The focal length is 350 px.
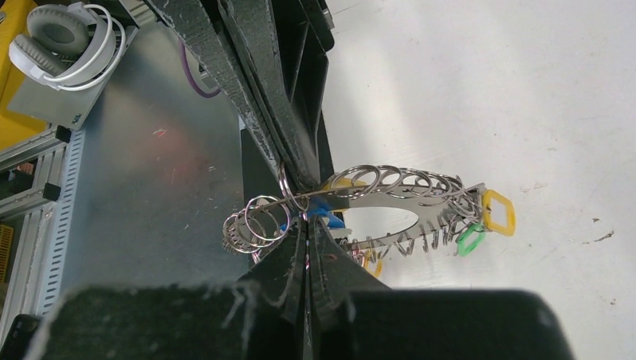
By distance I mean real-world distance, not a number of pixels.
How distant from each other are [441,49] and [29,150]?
2.534 feet

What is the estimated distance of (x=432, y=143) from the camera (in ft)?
1.301

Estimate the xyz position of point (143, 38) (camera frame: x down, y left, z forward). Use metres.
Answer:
(-0.288, 0.355, 0.690)

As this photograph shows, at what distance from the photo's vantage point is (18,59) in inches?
24.91

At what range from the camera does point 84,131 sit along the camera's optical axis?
64.7cm

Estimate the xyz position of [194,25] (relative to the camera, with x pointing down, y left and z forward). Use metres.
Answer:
(-0.059, 0.047, 0.130)

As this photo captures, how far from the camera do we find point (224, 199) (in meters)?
0.472

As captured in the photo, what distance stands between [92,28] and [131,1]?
0.107 metres

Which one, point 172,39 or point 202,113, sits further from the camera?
point 172,39

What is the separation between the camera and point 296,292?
0.073 meters

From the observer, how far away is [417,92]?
42.9 centimetres

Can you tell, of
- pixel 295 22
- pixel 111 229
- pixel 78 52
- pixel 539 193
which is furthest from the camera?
pixel 78 52

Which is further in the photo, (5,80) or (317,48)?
(5,80)

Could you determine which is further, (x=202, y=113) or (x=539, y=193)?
(x=202, y=113)

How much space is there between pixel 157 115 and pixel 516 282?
0.572m

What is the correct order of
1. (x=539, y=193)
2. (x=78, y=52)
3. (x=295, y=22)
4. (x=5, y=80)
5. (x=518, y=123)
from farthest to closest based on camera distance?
(x=5, y=80) > (x=78, y=52) > (x=518, y=123) > (x=539, y=193) > (x=295, y=22)

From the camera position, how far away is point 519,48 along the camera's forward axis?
0.407 metres

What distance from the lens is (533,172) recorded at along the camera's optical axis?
0.349 meters

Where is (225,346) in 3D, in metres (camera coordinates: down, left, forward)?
(0.015, 0.008, 0.030)

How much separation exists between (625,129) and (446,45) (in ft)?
0.687

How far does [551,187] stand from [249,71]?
0.331 m

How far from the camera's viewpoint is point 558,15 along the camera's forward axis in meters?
0.407

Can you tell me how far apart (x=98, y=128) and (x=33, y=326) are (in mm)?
343
